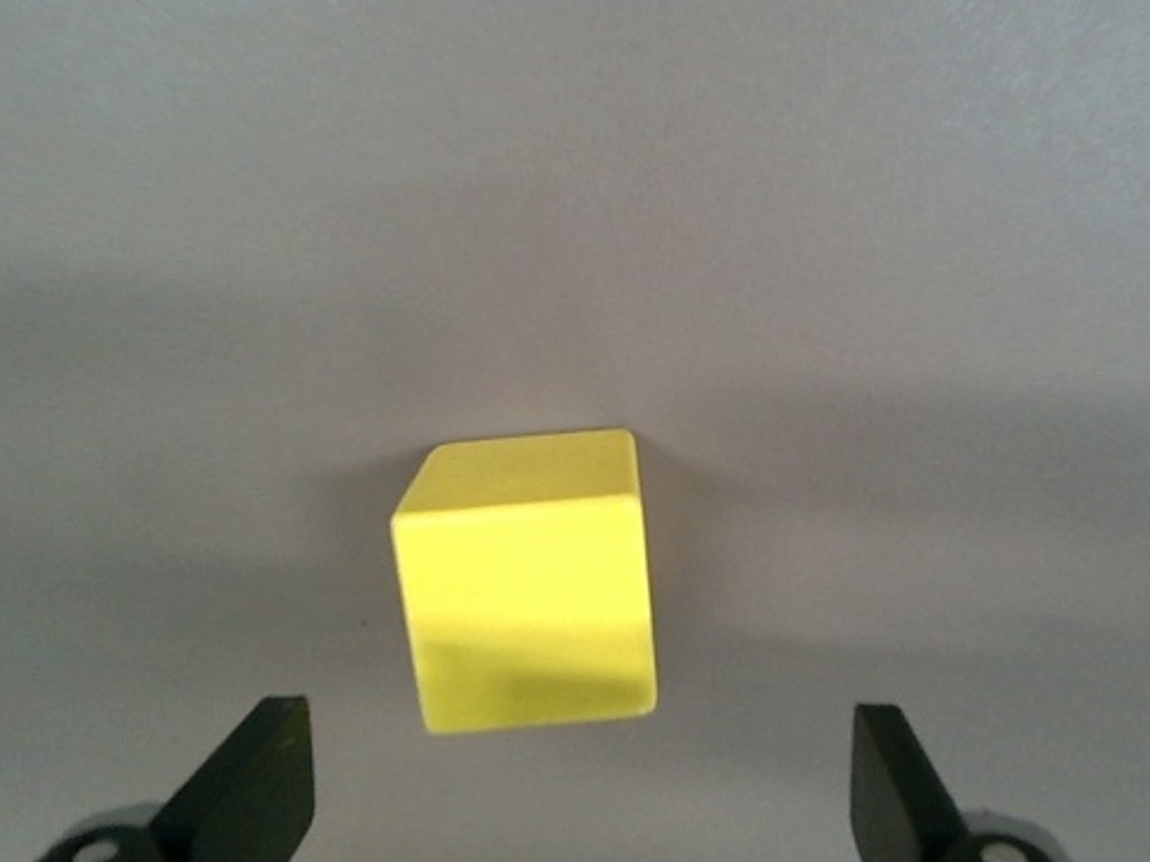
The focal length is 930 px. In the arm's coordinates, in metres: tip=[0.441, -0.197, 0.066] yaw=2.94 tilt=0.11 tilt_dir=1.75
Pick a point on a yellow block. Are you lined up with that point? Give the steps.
Yellow block: pixel (529, 577)
Spot straight below the gripper: (591, 649)
Gap right in the image ≈ -0.011 m
Gap up in the image ≈ 0.016 m
Image right, in the arm's axes = (cos(yaw), sin(yaw)) = (cos(2.94), sin(2.94)) = (-0.980, 0.200)
Image up, in the arm's axes = (-sin(yaw), cos(yaw)) = (-0.200, -0.980)
Move = gap right × image right + gap up × image up = -0.011 × (-0.980, 0.200) + 0.016 × (-0.200, -0.980) = (0.008, -0.018) m
Target = tip + move = (0.441, -0.197) + (0.008, -0.018) = (0.449, -0.215) m
Distance to move = √(0.008² + (-0.018)²) = 0.01970 m
Lined up (within 0.02 m)? 0.01970 < 0.02, so yes
